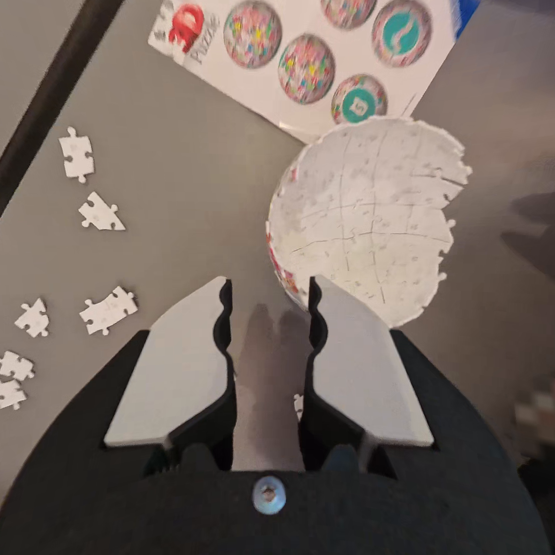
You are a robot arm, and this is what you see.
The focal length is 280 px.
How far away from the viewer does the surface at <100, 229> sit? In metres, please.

0.261

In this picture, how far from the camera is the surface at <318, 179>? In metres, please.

0.198

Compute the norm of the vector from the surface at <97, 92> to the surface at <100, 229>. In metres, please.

0.111

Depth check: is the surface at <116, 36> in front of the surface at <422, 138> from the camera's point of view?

No.

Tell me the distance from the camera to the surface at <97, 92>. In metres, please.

0.244

